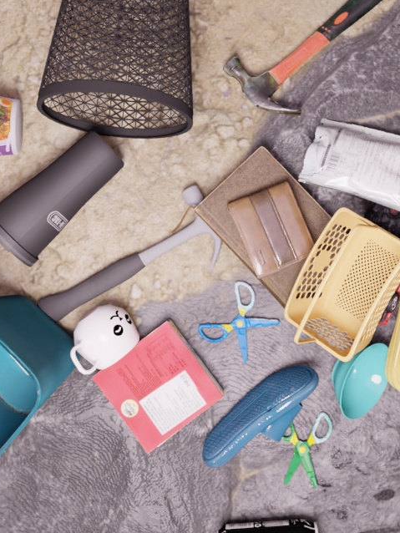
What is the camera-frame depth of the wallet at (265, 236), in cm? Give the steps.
Edge pixels: (257, 192), (286, 267)
True size across the view ≈ 11.8 cm
Size in pixels = √((286 − 257)² + (267 − 192)²) = 80 px
Focal length ≈ 770 px
Distance = focal length × true size ÷ size in pixels = 770 × 11.8 ÷ 80 = 113.6 cm
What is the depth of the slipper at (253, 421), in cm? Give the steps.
Edge pixels: (210, 467), (310, 367)
True size across the view ≈ 20.9 cm
Size in pixels = √((310 − 210)² + (467 − 367)²) = 141 px
Distance = focal length × true size ÷ size in pixels = 770 × 20.9 ÷ 141 = 114.1 cm
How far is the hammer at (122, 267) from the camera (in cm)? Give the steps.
Edge pixels: (46, 313), (203, 195)
True size across the view ≈ 30.1 cm
Size in pixels = √((203 − 46)² + (313 − 195)²) = 196 px
Distance = focal length × true size ÷ size in pixels = 770 × 30.1 ÷ 196 = 118.2 cm
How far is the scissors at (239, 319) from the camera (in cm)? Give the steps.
Edge pixels: (250, 284), (204, 339)
True size across the view ≈ 11.1 cm
Size in pixels = √((250 − 204)² + (339 − 284)²) = 72 px
Distance = focal length × true size ÷ size in pixels = 770 × 11.1 ÷ 72 = 118.7 cm
